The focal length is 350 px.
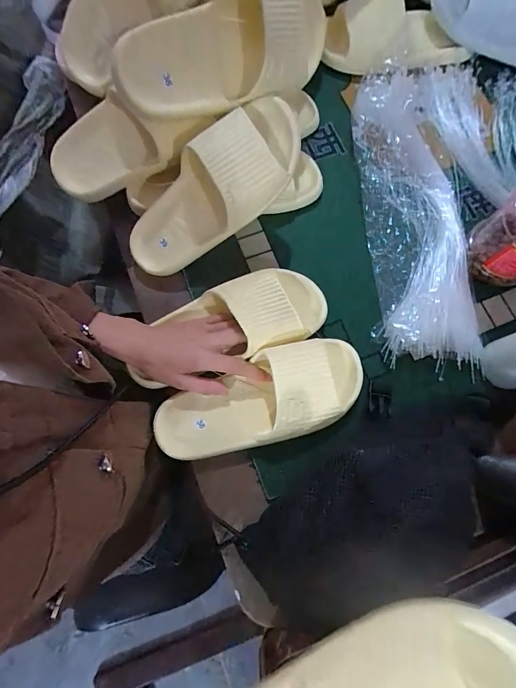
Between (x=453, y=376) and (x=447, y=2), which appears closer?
(x=453, y=376)

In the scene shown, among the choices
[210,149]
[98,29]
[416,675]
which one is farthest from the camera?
[98,29]

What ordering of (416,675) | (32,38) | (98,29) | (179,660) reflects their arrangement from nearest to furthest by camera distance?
(416,675), (98,29), (32,38), (179,660)

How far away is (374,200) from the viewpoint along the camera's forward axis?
1.654 ft

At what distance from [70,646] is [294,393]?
111.7cm

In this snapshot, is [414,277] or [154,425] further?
[414,277]

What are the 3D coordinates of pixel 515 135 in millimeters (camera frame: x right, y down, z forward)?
(399, -323, 542)

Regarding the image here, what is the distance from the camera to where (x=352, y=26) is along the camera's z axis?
637mm

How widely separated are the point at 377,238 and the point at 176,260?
0.282 meters

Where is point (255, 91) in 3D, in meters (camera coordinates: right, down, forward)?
(-0.003, -0.282, 0.391)

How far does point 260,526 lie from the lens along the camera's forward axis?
0.392m

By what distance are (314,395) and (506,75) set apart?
64.2 cm

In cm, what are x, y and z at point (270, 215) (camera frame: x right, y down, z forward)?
(1.8, -18.4, 49.7)

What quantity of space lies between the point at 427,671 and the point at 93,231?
0.748 meters

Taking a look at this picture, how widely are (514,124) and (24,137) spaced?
77.7 centimetres

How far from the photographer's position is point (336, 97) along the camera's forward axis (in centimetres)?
56.3

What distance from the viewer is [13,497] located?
203 mm

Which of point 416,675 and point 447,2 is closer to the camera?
point 416,675

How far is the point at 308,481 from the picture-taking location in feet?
1.316

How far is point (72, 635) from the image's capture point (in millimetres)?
975

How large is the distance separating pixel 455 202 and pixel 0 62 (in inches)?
38.01

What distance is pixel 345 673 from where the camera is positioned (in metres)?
0.219

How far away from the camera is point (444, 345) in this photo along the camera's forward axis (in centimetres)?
43.7
